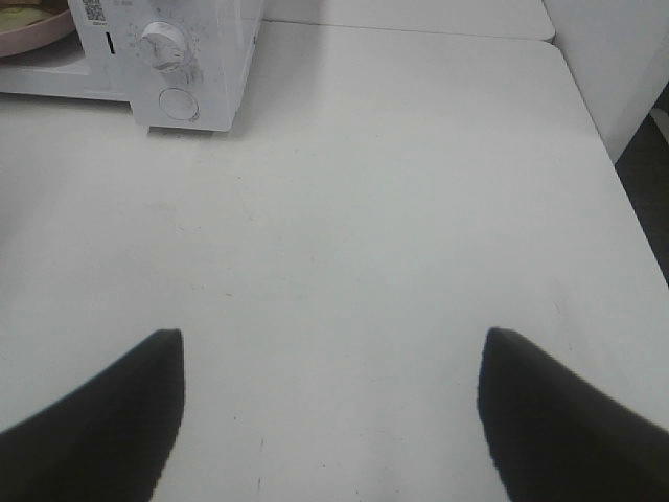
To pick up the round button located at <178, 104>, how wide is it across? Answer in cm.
Roughly 3.5 cm
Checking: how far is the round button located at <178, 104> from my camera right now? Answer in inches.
Roughly 19.3 in
